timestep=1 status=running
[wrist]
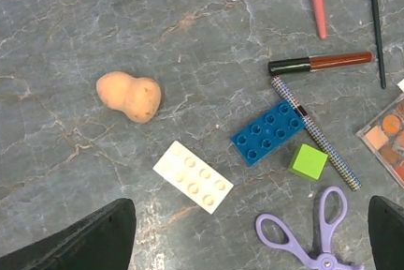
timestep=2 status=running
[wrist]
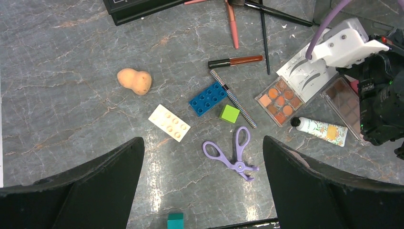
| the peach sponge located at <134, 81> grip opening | 31 millimeters |
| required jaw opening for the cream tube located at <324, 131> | 28 millimeters |
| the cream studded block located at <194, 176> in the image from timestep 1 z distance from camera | 346 millimeters |
